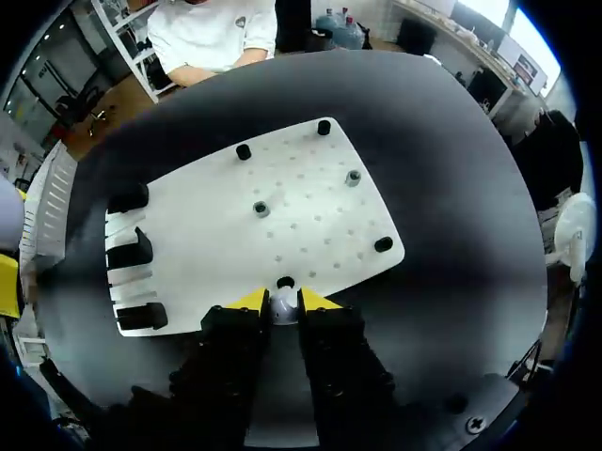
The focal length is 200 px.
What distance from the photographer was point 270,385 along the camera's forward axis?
123 millimetres

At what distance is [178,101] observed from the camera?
0.23 m

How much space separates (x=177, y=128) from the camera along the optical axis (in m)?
0.21

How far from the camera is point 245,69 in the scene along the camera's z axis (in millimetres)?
243

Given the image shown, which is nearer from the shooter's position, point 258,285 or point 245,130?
point 258,285

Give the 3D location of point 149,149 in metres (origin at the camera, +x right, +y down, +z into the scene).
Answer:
(-0.187, -0.092, 0.204)

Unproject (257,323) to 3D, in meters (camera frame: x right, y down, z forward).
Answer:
(-0.014, 0.046, 0.079)

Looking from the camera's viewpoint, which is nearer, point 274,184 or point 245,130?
point 274,184

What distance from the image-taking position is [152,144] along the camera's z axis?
0.21 m

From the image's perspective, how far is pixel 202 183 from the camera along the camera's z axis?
173 millimetres

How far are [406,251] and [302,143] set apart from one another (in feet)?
0.45

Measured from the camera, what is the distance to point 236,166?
0.18 metres

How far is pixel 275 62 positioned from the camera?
0.796ft

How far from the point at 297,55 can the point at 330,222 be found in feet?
0.95

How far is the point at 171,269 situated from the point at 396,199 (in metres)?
0.21

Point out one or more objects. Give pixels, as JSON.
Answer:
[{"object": "little black socket", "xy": [286, 282]}, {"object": "small white earbud", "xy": [284, 303]}]

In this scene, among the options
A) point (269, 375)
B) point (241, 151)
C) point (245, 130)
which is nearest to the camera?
point (269, 375)

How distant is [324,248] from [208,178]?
0.12m
